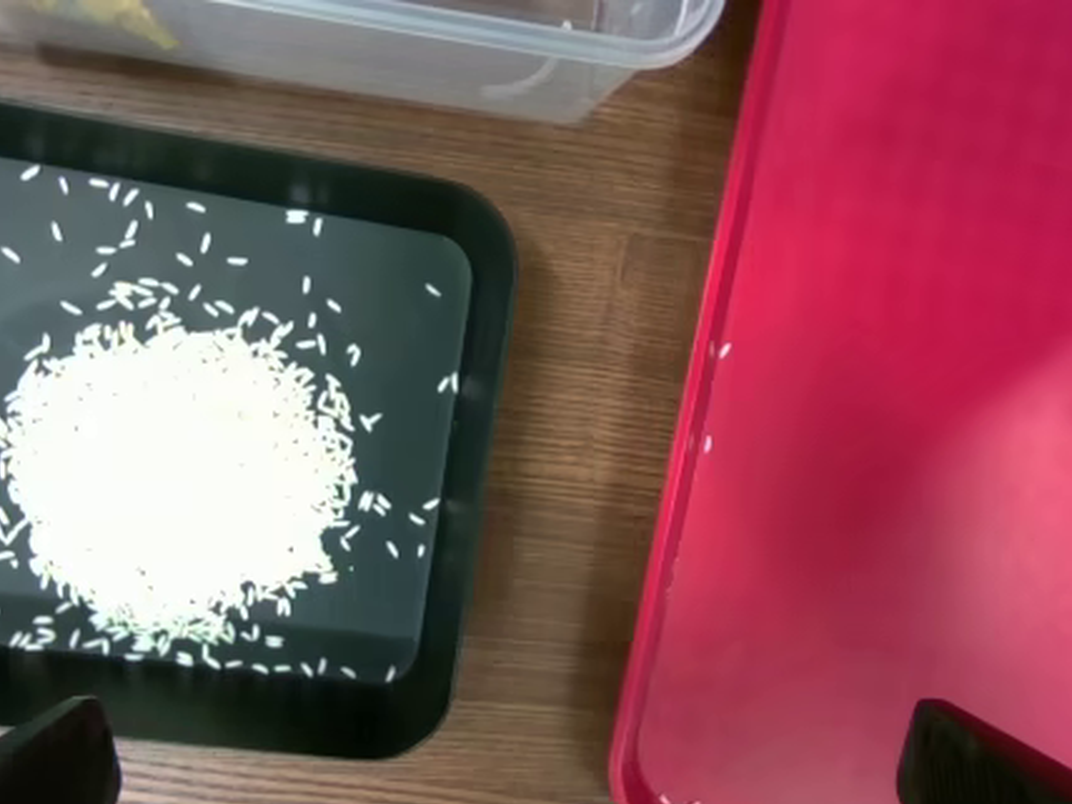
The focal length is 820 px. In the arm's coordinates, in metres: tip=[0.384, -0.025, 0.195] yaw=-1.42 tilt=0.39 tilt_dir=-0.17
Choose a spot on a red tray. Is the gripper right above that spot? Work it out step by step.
Red tray: pixel (990, 524)
Going straight down, the gripper lands at: (439, 496)
Error right in the image ≈ 0.223 m
Error up in the image ≈ -0.015 m
Image right, in the arm's axes = (cos(yaw), sin(yaw)) = (cos(-1.42), sin(-1.42)) = (0.150, -0.989)
Image up, in the arm's axes = (-sin(yaw), cos(yaw)) = (0.989, 0.150)
Move = error right * image right + error up * image up = 0.223 * (0.150, -0.989) + (-0.015) * (0.989, 0.150) = (0.019, -0.223) m
New position = tip + move = (0.384, -0.025) + (0.019, -0.223) = (0.403, -0.248) m
Distance to move = sqrt(0.019^2 + (-0.223)^2) = 0.224 m
Lined up (within 0.02 m)? 0.224 >= 0.02, so no
